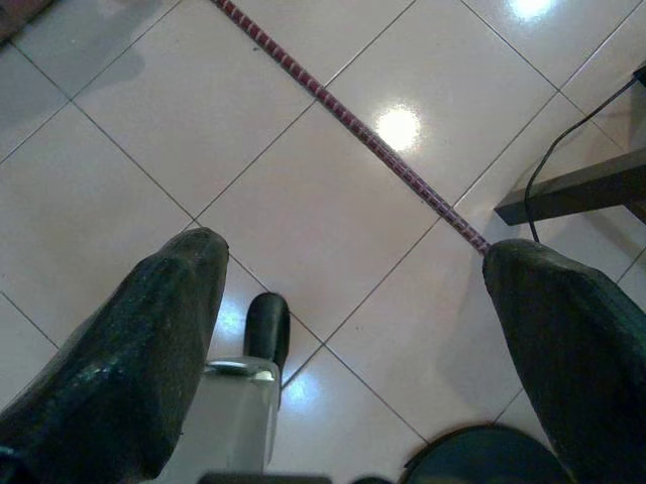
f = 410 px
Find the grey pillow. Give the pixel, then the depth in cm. The camera can't see the grey pillow from here.
Tell me the distance from the camera to the surface at (279, 312). Give it in cm. 63.5 cm
Depth to the surface at (545, 114), please. Give it in cm. 69.6 cm
